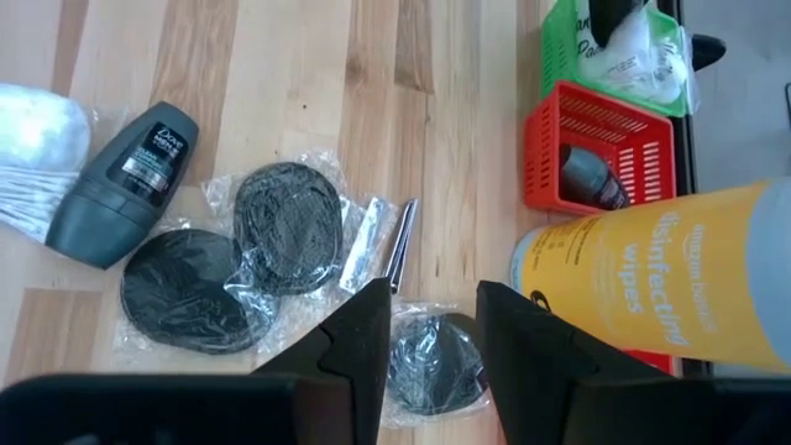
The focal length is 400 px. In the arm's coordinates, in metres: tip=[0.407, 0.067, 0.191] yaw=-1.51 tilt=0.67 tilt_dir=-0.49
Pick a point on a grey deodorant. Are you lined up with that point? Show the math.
Grey deodorant: pixel (125, 179)
Spot straight below the gripper: (307, 300)
Gap right in the image ~ -0.111 m
Gap up in the image ~ 0.065 m
Image right, in the arm's axes = (cos(yaw), sin(yaw)) = (cos(-1.51), sin(-1.51)) = (0.061, -0.998)
Image up, in the arm's axes = (-sin(yaw), cos(yaw)) = (0.998, 0.061)
Move = gap right * image right + gap up * image up = -0.111 * (0.061, -0.998) + 0.065 * (0.998, 0.061) = (0.058, 0.115) m
Target = tip + move = (0.407, 0.067) + (0.058, 0.115) = (0.465, 0.182) m
Distance to move = sqrt(0.058**2 + 0.115**2) = 0.129 m
Lined up (within 0.02 m)? 0.129 >= 0.02, so no
